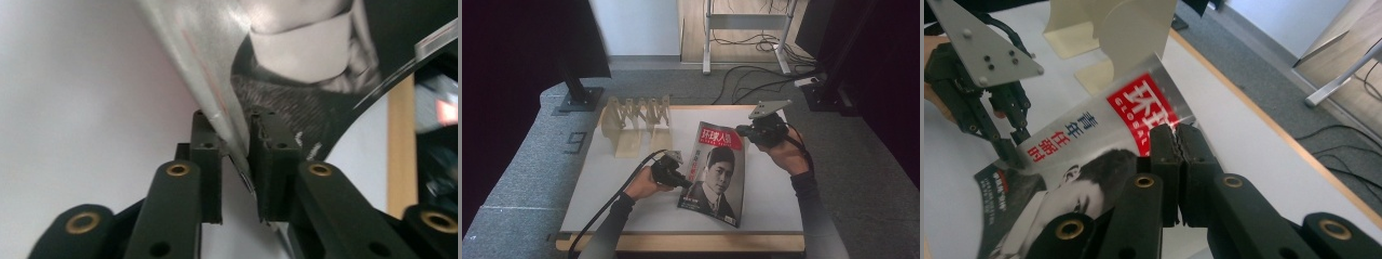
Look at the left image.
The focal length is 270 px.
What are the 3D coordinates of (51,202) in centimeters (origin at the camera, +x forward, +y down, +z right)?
(12.8, 3.6, -8.8)

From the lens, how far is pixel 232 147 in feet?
0.320

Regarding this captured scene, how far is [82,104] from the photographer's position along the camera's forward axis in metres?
0.151

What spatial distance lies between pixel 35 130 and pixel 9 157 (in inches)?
0.70

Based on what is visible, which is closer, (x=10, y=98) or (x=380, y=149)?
(x=10, y=98)

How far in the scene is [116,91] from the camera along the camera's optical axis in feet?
0.522

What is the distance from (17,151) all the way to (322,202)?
0.147 m

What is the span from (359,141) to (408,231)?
155 millimetres

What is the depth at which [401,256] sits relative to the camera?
0.048m

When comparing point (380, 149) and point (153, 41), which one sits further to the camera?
point (380, 149)

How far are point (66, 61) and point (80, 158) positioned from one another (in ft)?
0.202

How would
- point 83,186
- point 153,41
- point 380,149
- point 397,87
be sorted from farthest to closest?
point 397,87 > point 380,149 > point 153,41 > point 83,186

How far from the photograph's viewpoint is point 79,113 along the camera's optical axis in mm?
148

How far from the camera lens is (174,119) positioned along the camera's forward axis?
16.4 cm

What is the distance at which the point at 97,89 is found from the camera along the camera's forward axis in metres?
0.156

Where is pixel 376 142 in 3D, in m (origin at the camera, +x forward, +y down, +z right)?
(0.208, 0.010, 0.111)

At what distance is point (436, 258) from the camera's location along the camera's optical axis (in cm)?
5.2

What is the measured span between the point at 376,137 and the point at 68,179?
0.688 ft

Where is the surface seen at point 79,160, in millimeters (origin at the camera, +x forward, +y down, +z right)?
(139, 16, -80)

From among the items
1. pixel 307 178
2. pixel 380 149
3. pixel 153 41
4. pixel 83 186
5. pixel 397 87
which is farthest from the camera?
pixel 397 87

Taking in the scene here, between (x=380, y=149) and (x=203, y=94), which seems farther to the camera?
(x=380, y=149)

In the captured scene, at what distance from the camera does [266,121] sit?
0.103 meters

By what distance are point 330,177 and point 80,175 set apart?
0.403ft
